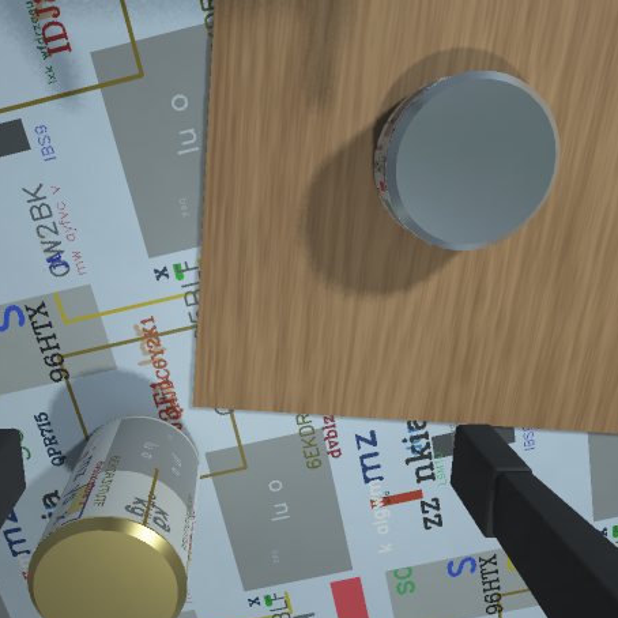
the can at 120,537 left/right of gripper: Left.
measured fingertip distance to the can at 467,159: 22 centimetres.
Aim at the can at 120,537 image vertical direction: Down.
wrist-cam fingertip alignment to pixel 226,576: 1 centimetre to the left, then 21 centimetres down.
